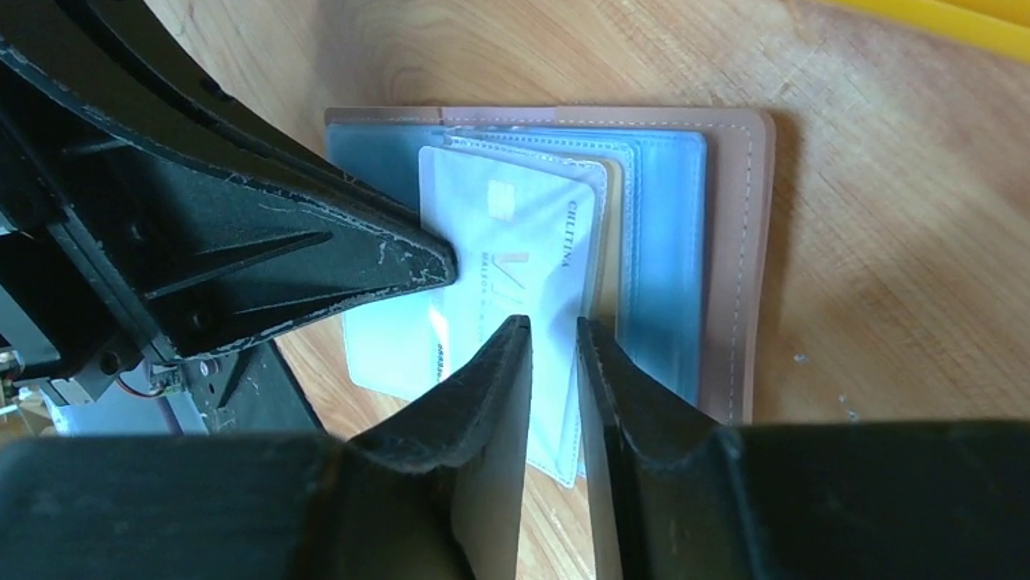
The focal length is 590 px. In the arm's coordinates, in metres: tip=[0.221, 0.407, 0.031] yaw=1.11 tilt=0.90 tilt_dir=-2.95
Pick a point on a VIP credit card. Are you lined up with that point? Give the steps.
VIP credit card: pixel (512, 212)
Spot straight below the gripper: (562, 320)
Gap right in the picture ≈ -0.014 m
Gap up in the picture ≈ 0.029 m
Picture right, in the arm's axes = (cos(yaw), sin(yaw)) = (cos(1.11), sin(1.11)) = (0.445, 0.896)
Picture up, in the arm's axes = (-sin(yaw), cos(yaw)) = (-0.896, 0.445)
Move = gap right * picture right + gap up * picture up = -0.014 * (0.445, 0.896) + 0.029 * (-0.896, 0.445) = (-0.032, 0.000) m
Target = tip + move = (0.221, 0.407) + (-0.032, 0.000) = (0.189, 0.407) m
Distance to move = sqrt((-0.032)^2 + 0.000^2) = 0.032 m
Lined up (within 0.02 m)? 0.032 >= 0.02, so no
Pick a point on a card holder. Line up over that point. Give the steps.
Card holder: pixel (737, 130)
Spot straight below the gripper: (562, 320)
Gap right in the picture ≈ 0.044 m
Gap up in the picture ≈ 0.050 m
Picture right, in the arm's axes = (cos(yaw), sin(yaw)) = (cos(1.11), sin(1.11)) = (0.445, 0.896)
Picture up, in the arm's axes = (-sin(yaw), cos(yaw)) = (-0.896, 0.445)
Move = gap right * picture right + gap up * picture up = 0.044 * (0.445, 0.896) + 0.050 * (-0.896, 0.445) = (-0.025, 0.062) m
Target = tip + move = (0.221, 0.407) + (-0.025, 0.062) = (0.196, 0.469) m
Distance to move = sqrt((-0.025)^2 + 0.062^2) = 0.067 m
Lined up to begin with (within 0.02 m)? 0.067 >= 0.02, so no
